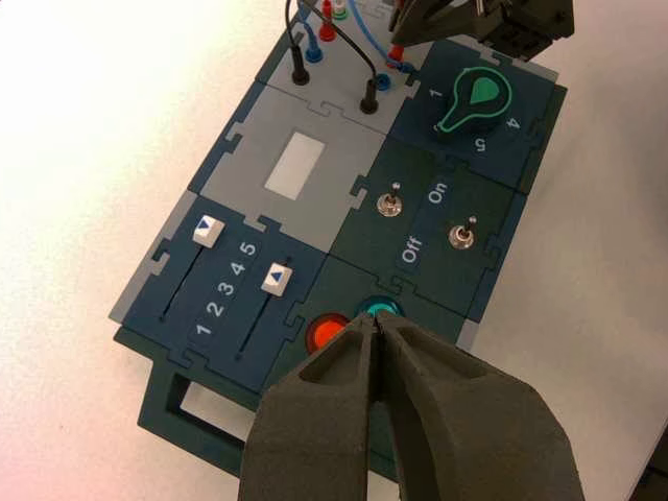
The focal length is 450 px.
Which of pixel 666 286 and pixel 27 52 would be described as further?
pixel 27 52

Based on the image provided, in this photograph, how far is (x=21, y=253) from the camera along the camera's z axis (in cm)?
39.5

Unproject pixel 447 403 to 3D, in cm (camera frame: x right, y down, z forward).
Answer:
(2.0, 2.7, 7.9)

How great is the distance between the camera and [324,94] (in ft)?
1.110

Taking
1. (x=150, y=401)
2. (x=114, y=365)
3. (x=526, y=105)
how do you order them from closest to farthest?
(x=150, y=401)
(x=526, y=105)
(x=114, y=365)

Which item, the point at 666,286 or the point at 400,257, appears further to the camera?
the point at 666,286

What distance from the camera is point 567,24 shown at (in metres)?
0.221

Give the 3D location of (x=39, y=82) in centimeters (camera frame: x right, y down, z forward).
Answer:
(-28.5, -16.3, 44.2)

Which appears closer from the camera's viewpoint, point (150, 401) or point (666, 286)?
point (150, 401)

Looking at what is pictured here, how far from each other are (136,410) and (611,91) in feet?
1.720

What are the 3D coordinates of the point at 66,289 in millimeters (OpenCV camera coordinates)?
(-227, 33, 386)

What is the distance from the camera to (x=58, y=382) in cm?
36.5

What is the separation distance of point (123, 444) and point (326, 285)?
0.692 ft

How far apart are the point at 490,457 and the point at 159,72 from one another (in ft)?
1.547

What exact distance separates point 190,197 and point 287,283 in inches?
3.62

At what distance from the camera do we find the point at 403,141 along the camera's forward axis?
0.328 m

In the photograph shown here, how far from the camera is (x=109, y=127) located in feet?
1.405

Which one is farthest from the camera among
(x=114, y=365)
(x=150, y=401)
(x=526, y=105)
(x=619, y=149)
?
(x=619, y=149)

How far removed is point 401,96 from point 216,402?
0.900 feet

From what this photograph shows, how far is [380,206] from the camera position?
0.313 meters

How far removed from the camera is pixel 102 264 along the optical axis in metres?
0.392

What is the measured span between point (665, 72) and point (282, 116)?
0.399 m

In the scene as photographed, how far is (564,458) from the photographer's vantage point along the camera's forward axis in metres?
0.069
